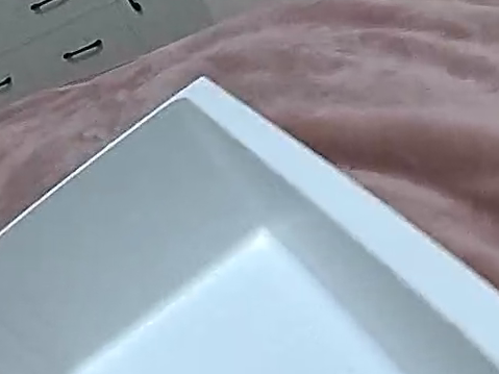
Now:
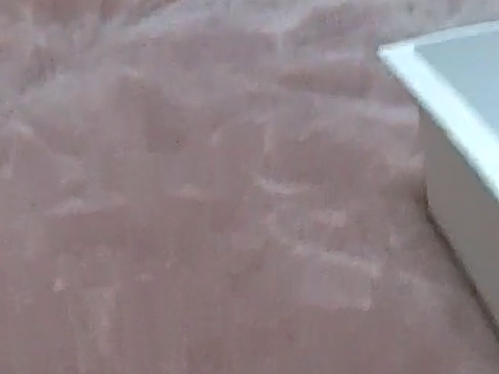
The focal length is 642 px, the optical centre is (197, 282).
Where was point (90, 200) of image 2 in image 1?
out of view
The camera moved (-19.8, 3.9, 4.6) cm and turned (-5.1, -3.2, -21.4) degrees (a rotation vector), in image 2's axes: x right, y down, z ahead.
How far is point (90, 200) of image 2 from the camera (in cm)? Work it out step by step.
Same point in image 1: out of view, so can't triangulate
Estimated depth ≈ 39.8 cm
